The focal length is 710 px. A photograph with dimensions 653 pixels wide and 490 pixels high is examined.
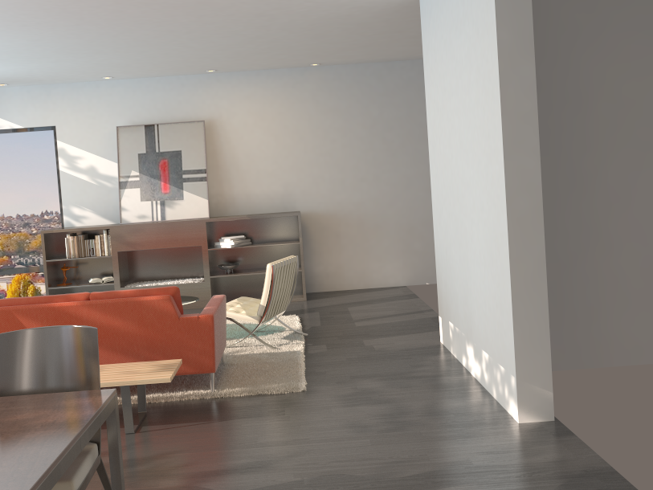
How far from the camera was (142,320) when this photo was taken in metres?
5.14

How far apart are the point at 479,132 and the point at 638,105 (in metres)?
1.45

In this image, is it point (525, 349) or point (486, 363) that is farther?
point (486, 363)

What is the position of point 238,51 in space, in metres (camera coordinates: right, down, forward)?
(-1.04, -2.29, 8.32)

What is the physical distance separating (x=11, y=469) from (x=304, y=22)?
5.68m

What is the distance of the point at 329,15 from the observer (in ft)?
22.4

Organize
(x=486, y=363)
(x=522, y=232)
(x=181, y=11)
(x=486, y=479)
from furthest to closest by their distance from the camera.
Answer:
1. (x=181, y=11)
2. (x=486, y=363)
3. (x=522, y=232)
4. (x=486, y=479)

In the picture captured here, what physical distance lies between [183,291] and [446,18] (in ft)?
17.4

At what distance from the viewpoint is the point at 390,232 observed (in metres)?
10.1

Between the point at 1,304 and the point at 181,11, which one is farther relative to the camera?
the point at 181,11

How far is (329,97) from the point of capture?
32.3 feet

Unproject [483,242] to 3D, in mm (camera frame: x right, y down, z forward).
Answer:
(1064, -15, 4862)

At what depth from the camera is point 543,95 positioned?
5.29 metres

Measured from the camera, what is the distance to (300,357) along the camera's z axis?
6.25 meters

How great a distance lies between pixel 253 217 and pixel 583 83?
4951mm

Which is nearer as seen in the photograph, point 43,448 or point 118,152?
point 43,448

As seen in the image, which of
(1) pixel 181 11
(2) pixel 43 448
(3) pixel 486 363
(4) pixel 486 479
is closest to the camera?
(2) pixel 43 448

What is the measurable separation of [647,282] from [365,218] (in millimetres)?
4971

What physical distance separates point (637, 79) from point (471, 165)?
148 centimetres

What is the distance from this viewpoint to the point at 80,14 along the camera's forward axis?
239 inches

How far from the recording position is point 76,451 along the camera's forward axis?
2.49m

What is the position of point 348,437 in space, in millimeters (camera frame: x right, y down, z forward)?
(129, 1154, 4339)

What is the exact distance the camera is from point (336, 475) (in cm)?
379
